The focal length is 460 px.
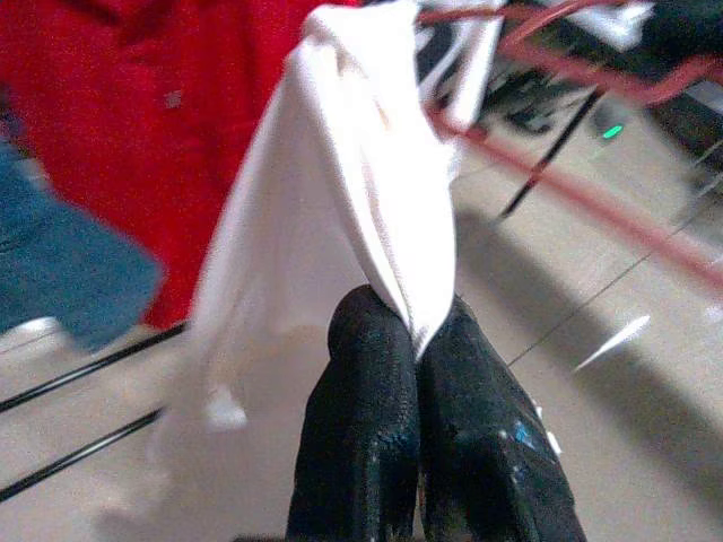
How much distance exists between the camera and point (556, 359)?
0.97 meters

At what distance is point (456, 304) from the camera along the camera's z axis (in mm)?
76

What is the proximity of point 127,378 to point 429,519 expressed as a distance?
0.84 meters

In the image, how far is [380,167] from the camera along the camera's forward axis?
0.09m

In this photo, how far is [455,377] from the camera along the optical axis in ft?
0.21

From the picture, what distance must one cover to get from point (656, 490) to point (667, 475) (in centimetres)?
4.2

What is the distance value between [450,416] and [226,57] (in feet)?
1.31

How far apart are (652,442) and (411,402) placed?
106.3cm

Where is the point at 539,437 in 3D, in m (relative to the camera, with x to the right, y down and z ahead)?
(0.023, 0.022, 0.059)

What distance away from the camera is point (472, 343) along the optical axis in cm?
6.9

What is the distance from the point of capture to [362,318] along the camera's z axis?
7.2 centimetres

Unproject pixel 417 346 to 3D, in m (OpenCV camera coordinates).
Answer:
(0.008, 0.012, 0.072)

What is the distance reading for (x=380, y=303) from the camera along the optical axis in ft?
0.25

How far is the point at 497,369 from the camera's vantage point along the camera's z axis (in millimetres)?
66

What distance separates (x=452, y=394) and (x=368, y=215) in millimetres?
36

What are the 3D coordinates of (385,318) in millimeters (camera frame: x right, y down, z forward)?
(3, 8, 72)

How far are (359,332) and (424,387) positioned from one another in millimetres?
13

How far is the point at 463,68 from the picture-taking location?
0.55 meters
